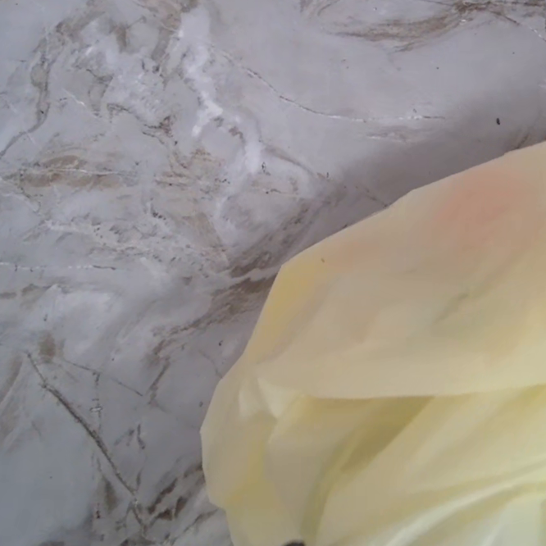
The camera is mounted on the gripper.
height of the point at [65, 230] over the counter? 0.0 centimetres.
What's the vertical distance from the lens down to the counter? 25.5 centimetres.
